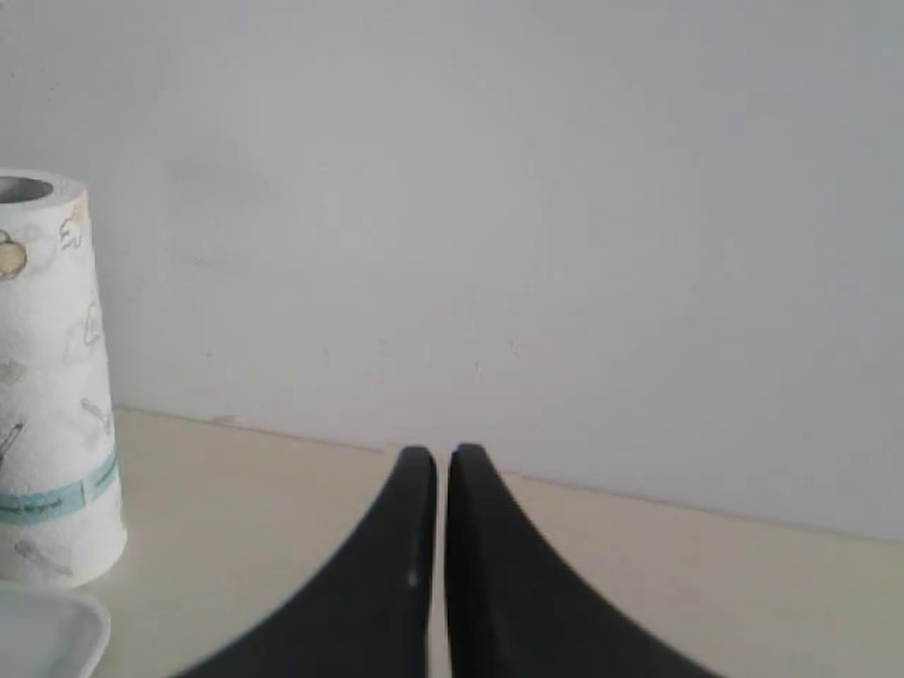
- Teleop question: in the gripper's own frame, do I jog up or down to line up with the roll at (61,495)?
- down
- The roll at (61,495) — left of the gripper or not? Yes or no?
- yes
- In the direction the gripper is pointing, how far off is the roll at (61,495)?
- about 25.7 centimeters
